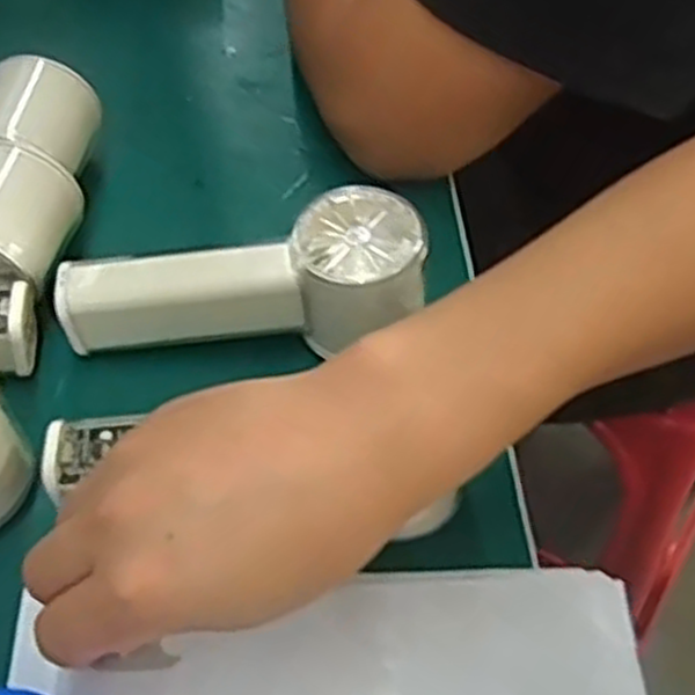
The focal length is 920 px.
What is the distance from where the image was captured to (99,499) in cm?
26.6

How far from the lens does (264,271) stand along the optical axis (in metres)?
0.381

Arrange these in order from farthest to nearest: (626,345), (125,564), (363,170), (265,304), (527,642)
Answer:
(363,170) → (265,304) → (527,642) → (626,345) → (125,564)

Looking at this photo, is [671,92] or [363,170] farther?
[363,170]

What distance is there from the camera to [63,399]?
384 mm

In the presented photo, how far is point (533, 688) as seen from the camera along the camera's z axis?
1.051 feet

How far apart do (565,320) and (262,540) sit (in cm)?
11.6

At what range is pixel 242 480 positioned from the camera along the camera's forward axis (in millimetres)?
258

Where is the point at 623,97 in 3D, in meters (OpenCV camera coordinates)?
(0.123, -0.111, 0.407)

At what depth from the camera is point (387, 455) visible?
26.5 centimetres

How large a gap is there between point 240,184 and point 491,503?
216 mm

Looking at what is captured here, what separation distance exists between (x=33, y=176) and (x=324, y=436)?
207mm

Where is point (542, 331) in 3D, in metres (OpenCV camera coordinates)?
(0.061, -0.005, 0.286)

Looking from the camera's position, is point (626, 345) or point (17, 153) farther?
point (17, 153)

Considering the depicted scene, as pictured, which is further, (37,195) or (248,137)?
(248,137)

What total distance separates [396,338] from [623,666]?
5.85 inches

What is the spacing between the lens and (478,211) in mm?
751

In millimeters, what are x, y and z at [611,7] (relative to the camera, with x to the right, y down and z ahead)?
(111, -144, 384)

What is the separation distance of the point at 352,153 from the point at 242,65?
110mm

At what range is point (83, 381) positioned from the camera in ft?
1.274

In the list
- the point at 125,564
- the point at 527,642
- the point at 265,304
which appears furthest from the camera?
the point at 265,304

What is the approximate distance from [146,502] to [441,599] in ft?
0.421

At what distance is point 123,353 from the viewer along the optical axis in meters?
0.395
